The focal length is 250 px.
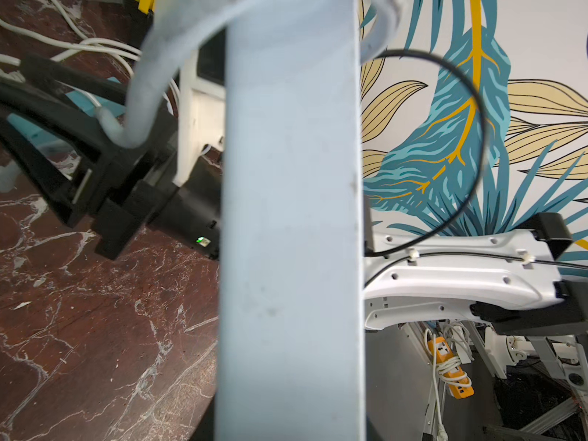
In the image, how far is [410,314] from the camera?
373mm

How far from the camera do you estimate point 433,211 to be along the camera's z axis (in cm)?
65.5

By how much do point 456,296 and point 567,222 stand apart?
48.2cm

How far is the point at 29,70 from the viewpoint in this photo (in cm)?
14.5

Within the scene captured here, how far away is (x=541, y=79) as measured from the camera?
0.451 meters

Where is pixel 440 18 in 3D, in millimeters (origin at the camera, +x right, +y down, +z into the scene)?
(279, -363, 484)

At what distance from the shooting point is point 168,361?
1.205ft

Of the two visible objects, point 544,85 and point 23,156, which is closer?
point 23,156

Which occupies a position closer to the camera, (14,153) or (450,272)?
(14,153)

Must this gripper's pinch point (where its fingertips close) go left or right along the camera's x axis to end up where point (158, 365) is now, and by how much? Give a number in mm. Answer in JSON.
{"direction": "left", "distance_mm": 197}

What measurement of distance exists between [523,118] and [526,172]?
0.337ft

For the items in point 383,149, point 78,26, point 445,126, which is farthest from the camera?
point 383,149

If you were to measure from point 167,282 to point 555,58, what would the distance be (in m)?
0.736

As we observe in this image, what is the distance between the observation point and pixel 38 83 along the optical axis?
148 mm

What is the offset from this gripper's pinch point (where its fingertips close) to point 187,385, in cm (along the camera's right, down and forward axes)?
(-16.0, 18.8, 27.9)

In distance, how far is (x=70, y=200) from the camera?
0.141 m

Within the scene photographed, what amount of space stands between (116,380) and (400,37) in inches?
29.79

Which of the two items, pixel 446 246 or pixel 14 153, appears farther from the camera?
pixel 446 246

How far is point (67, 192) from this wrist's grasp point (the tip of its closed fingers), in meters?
0.156

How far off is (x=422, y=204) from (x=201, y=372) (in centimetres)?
61.5

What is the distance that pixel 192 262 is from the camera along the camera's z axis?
43.4 cm

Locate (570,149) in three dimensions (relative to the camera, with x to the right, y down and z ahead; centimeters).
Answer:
(50.4, -12.1, 47.3)

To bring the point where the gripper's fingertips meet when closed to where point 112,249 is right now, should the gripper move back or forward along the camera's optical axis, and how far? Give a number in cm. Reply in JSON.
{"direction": "forward", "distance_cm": 5.3}

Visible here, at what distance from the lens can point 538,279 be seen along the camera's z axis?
232 millimetres

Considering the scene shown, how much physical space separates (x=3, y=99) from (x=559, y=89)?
705mm

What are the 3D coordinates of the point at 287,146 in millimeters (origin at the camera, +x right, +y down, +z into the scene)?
(-2, -15, 52)

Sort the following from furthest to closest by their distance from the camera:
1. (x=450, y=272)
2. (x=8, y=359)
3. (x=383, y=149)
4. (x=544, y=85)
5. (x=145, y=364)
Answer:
(x=383, y=149) → (x=544, y=85) → (x=145, y=364) → (x=8, y=359) → (x=450, y=272)
